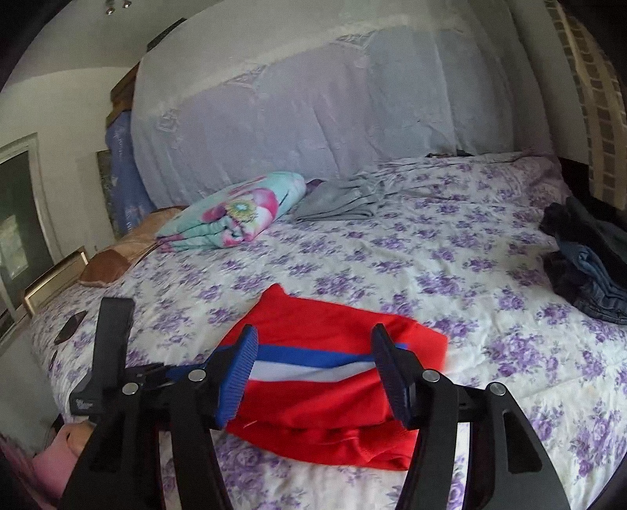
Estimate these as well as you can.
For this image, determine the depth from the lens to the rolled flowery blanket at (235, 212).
About 584 millimeters
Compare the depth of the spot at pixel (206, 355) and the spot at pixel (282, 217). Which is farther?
The spot at pixel (282, 217)
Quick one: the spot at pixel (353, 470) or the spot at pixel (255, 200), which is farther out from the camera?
The spot at pixel (255, 200)
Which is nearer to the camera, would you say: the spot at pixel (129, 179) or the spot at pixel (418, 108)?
The spot at pixel (418, 108)
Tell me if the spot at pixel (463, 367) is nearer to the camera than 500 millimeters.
Yes
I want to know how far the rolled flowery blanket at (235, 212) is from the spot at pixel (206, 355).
About 403 millimeters
